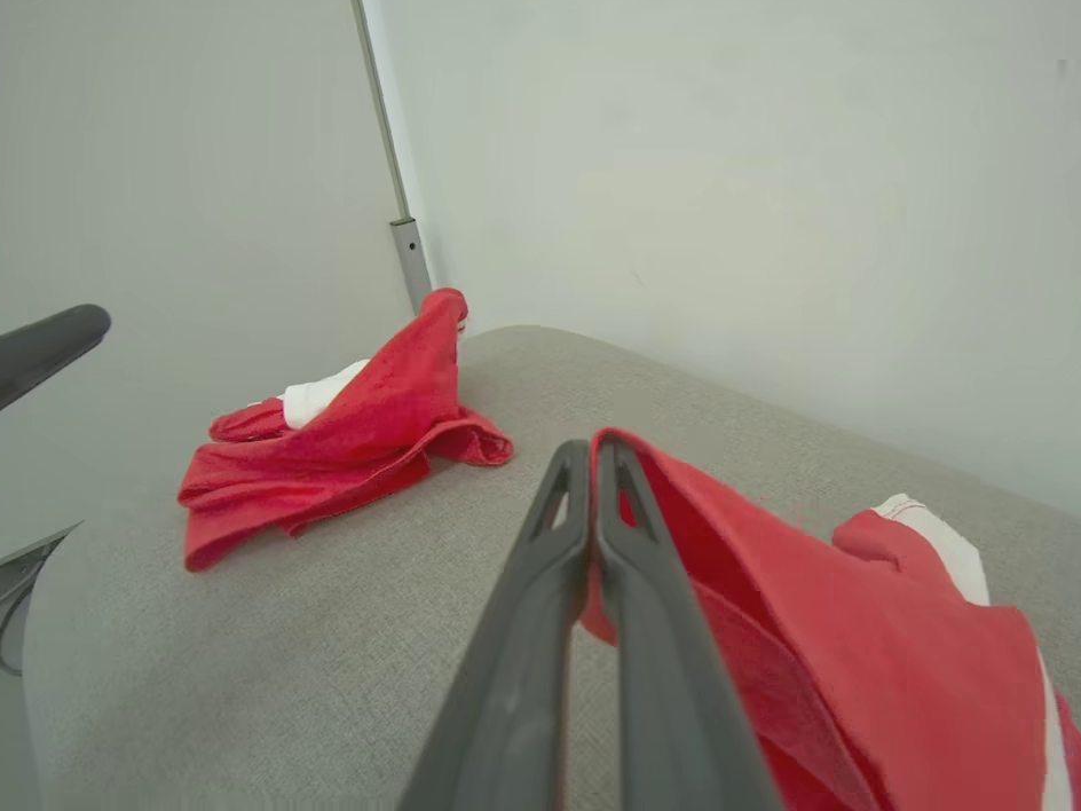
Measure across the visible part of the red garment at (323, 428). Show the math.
Real size: about 19.2 cm
Endpoints: (185, 477), (457, 381)
Apparent size = sqrt((457 - 185)^2 + (477 - 381)^2) = 288 px
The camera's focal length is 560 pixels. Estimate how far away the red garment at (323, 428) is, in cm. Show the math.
Distance = focal length * real size / apparent size = 560 * 19.2 / 288 = 37.3 cm
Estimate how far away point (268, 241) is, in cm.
84.5
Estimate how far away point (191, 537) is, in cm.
34.0
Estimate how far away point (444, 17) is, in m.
0.76
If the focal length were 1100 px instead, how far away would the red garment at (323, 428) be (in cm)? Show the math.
Distance = focal length * real size / apparent size = 1100 * 19.2 / 288 = 73.3 cm
